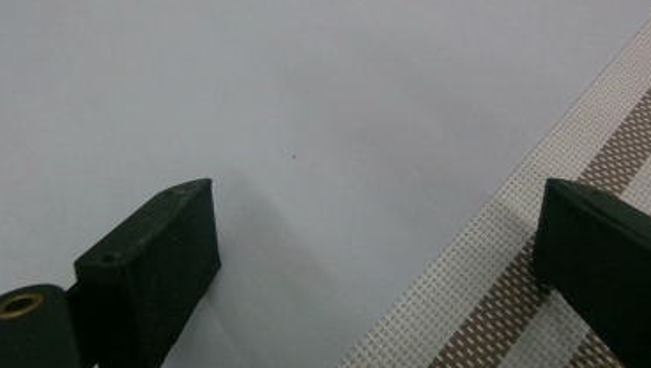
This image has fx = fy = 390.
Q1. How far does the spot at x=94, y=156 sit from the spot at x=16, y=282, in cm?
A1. 3.8

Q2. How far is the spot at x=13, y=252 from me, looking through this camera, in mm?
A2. 105

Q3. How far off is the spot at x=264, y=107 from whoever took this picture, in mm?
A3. 124

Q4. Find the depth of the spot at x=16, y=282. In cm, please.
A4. 10.1

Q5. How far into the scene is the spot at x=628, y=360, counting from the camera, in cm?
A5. 6.2

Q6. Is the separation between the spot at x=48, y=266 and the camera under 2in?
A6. No.

